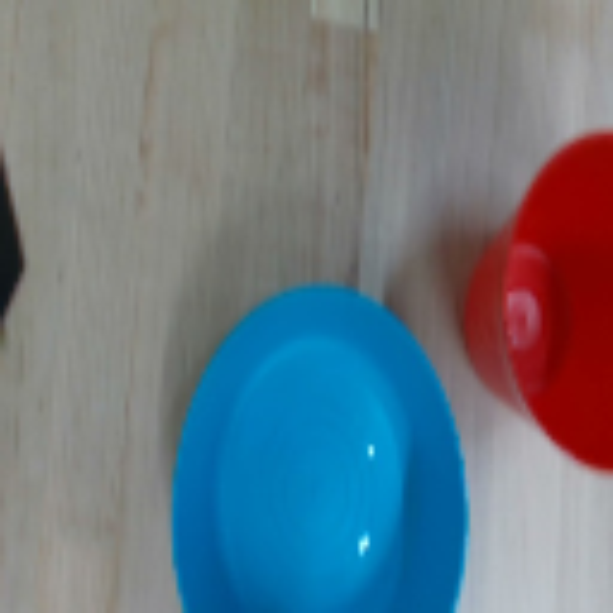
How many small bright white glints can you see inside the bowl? There are two small white glints inside the bowl.
What's the length of the vector from point column 256, row 93 to point column 466, row 390? I need it in cm. No need to be exact. 15 centimetres.
Next, the distance between point column 227, row 31 and the red cup at column 557, row 304. I need it in cm. No need to be exact. 18 centimetres.
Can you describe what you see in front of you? I see a shiny blue bowl and a red cup-like container, which is cut off at the right edge, on a pale wood-grain surface. Part of a dark object shows at the left edge, and the image is somewhat blurry.
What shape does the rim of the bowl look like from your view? The rim looks oval from here.
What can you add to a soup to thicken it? Cornstarch mixed with cold water.
